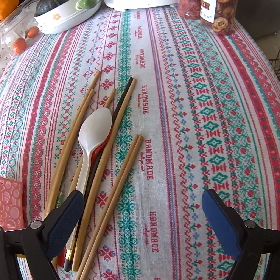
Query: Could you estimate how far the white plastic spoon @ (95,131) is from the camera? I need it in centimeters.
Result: It's about 16 centimeters away.
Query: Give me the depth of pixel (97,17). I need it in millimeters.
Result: Depth: 279 millimeters.
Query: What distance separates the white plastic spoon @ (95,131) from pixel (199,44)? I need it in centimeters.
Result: The distance is about 20 centimeters.
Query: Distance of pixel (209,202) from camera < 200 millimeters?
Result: Yep.
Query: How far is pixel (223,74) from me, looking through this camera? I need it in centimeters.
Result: It's 17 centimeters away.
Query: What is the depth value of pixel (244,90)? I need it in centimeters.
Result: Pixel (244,90) sits about 16 centimeters away.
